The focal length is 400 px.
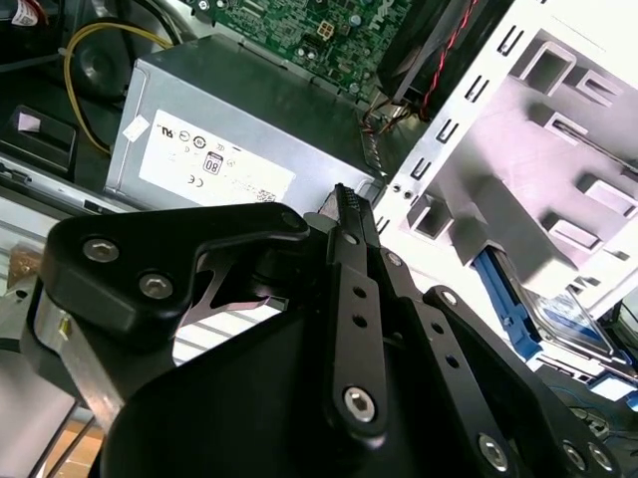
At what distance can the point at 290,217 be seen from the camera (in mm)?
116

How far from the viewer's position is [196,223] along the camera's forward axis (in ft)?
0.31

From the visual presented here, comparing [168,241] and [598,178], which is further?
[598,178]

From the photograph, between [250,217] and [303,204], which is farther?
[303,204]

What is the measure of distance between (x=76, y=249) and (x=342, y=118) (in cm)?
23.8

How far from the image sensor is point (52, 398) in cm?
41.7

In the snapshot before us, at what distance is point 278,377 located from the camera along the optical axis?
0.234ft

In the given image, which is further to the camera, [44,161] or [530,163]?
[530,163]

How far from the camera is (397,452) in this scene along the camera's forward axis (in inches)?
2.58

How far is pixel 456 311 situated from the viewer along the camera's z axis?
0.365 feet

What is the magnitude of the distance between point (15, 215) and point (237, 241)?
0.45 m

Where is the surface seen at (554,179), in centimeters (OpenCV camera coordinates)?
(22.3, -5.4, 36.8)

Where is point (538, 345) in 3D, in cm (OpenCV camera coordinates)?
(15.4, 7.6, 27.3)

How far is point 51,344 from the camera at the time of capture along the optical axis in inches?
3.10

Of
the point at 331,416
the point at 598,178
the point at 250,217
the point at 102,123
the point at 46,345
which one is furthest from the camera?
the point at 598,178

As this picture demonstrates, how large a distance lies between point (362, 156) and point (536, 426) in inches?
6.95

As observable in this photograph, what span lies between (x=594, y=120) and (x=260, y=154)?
303 millimetres

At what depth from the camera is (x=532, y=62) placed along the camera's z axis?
28.2 cm

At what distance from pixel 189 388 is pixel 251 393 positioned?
0.034 feet

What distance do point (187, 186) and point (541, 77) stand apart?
0.902 feet

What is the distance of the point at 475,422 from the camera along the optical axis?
0.223ft

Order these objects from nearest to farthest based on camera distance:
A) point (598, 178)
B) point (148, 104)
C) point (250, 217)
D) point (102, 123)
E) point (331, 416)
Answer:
point (331, 416) < point (250, 217) < point (148, 104) < point (102, 123) < point (598, 178)

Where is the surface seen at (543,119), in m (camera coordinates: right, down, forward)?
(0.186, -0.097, 0.323)
